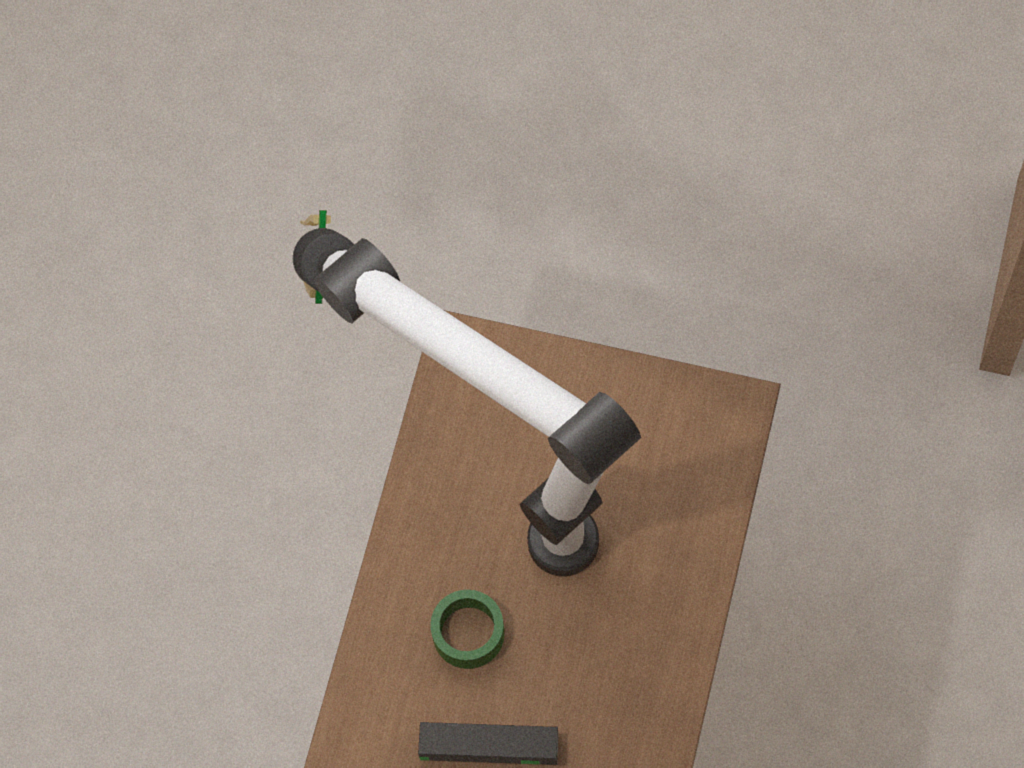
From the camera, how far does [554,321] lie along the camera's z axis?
463.7 cm

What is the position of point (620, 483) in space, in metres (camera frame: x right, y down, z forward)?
(0.154, 0.142, 3.747)

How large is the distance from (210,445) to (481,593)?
1063mm

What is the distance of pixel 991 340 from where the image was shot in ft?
14.578

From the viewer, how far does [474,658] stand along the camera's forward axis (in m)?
3.612

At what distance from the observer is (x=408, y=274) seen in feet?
15.355

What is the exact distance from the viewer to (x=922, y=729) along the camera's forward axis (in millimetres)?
4347

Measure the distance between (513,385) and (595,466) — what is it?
0.524 ft

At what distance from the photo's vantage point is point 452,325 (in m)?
3.304

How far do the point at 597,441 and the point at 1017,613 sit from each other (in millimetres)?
1515

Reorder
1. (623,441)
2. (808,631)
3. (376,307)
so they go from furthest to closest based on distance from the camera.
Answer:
(808,631), (376,307), (623,441)

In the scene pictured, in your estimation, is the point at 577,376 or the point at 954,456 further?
the point at 954,456

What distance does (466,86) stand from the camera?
4813 mm

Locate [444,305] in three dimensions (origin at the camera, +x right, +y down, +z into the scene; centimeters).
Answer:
(-11.9, -13.9, 465.6)

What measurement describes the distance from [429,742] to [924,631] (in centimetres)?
115.4

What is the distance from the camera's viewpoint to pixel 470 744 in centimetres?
357.8
